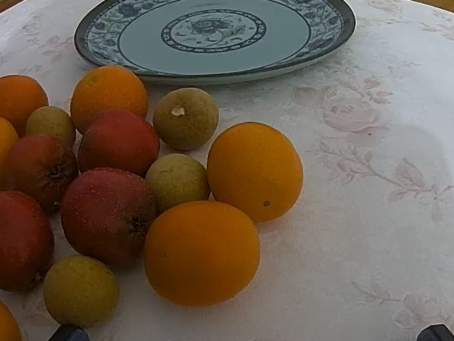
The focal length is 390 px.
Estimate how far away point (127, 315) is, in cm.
11.9
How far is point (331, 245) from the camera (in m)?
0.136
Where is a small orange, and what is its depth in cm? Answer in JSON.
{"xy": [202, 247], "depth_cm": 10.5}
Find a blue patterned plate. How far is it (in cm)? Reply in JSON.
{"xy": [209, 24], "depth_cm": 23.7}
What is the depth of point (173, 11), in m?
0.251
